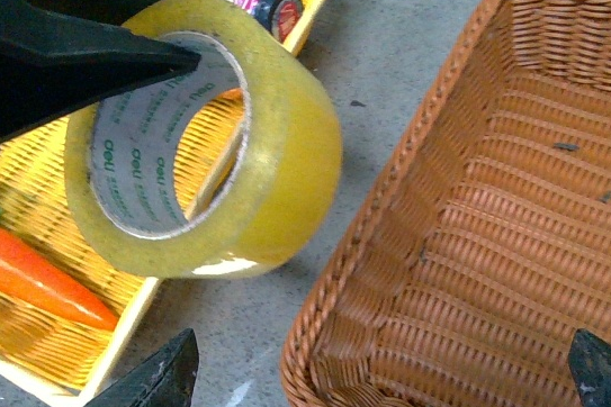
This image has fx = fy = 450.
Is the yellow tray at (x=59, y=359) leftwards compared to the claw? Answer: yes
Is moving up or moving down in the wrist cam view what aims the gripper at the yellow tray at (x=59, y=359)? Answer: The answer is down.
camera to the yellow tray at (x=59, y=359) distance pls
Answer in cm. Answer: 28.3 cm.
